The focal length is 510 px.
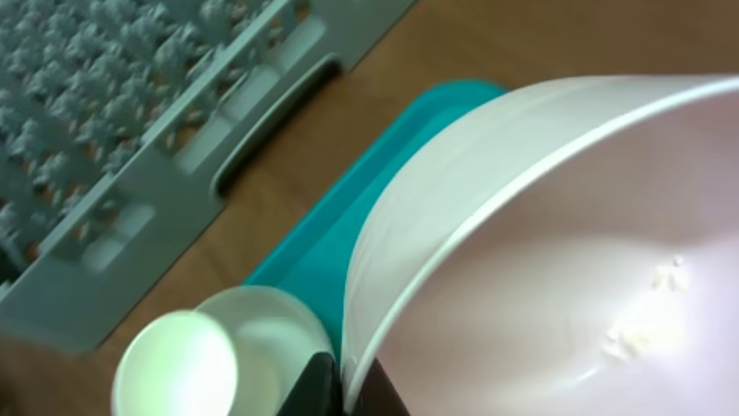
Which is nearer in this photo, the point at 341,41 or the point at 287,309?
the point at 287,309

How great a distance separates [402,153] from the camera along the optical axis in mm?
401

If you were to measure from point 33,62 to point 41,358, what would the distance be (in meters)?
0.30

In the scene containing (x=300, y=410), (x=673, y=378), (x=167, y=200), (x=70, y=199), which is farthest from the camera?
(x=70, y=199)

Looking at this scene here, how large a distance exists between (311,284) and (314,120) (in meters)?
0.14

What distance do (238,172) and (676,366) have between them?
357mm

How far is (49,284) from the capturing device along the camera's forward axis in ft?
1.09

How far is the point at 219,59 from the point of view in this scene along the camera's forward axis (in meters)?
0.34

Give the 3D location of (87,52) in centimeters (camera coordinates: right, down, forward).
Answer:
(-28.7, -15.8, 49.8)

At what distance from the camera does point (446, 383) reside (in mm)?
130

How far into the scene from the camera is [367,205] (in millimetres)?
390

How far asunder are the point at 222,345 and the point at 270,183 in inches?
6.82

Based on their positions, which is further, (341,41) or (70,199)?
(70,199)

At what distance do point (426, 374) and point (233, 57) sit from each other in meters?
0.28

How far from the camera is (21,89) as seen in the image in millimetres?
495

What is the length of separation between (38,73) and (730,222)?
582mm

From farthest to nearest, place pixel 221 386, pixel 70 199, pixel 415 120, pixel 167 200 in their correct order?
pixel 70 199 → pixel 415 120 → pixel 167 200 → pixel 221 386

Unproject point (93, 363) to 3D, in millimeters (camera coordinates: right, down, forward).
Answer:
(-218, 123, 393)

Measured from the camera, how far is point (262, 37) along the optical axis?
36.3 centimetres

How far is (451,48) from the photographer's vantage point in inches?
17.11

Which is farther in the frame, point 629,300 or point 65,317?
point 65,317

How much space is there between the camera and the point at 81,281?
35.1cm

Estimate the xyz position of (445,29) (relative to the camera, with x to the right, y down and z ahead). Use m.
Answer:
(0.065, -0.155, 0.443)
